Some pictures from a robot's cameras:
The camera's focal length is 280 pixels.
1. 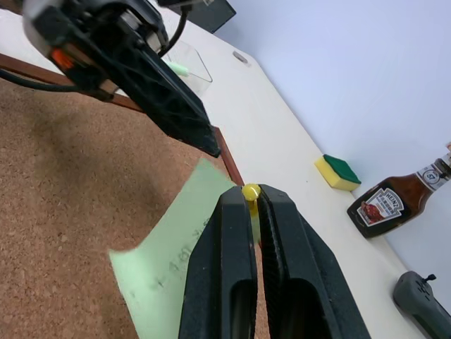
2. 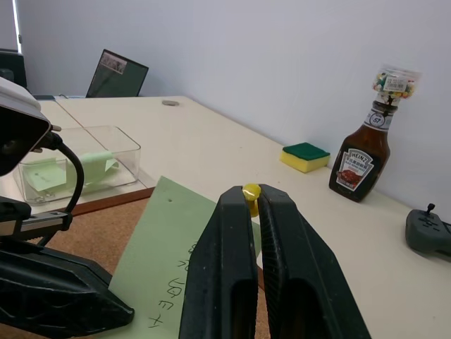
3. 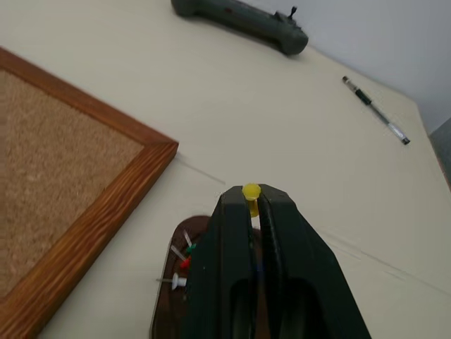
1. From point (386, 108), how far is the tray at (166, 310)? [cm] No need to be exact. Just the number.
48
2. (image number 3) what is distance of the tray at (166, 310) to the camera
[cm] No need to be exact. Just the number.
14
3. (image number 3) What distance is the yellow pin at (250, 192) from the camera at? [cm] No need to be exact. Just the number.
9
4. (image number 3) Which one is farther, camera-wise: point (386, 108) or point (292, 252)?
point (386, 108)
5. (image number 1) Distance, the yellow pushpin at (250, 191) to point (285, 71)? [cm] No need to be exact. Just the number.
80
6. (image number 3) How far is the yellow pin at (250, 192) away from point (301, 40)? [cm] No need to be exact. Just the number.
42
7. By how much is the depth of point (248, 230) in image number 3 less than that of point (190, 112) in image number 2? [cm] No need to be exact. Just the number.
73
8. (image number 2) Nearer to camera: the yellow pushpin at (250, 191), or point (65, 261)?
yellow pushpin at (250, 191)
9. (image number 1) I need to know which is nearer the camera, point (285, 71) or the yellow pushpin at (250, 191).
yellow pushpin at (250, 191)
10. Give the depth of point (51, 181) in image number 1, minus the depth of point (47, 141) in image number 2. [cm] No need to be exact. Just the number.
3
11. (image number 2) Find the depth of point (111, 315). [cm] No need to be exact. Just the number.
11
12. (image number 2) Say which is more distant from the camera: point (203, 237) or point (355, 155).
point (355, 155)
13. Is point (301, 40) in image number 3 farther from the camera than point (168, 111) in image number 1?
Yes
